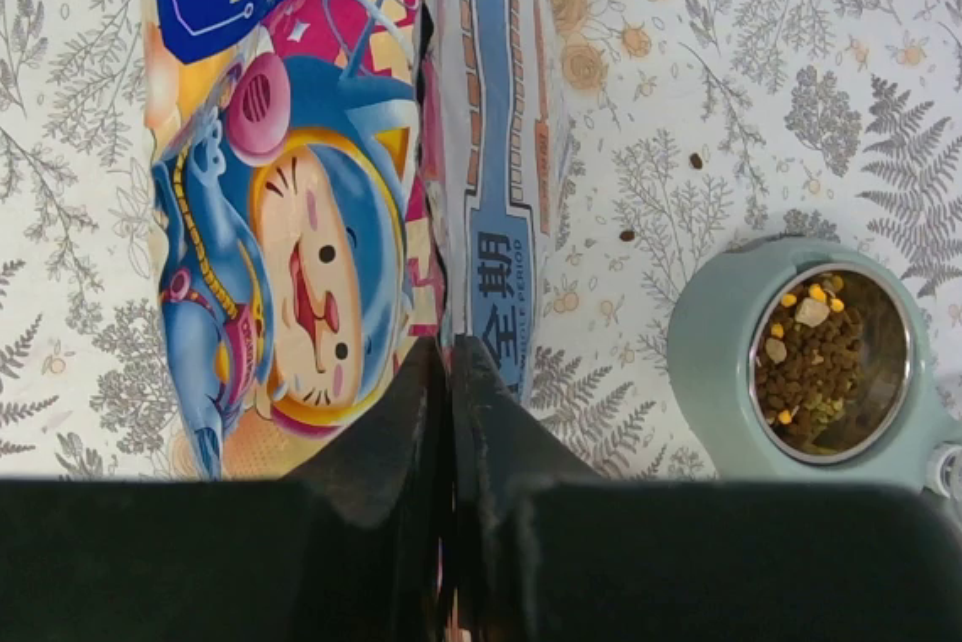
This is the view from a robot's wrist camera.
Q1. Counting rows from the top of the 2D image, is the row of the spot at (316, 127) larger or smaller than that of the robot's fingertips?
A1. smaller

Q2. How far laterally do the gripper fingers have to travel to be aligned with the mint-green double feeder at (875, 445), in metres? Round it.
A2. right by 0.26

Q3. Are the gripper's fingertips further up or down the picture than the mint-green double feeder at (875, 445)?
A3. up

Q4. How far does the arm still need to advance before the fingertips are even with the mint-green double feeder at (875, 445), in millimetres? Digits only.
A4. 115

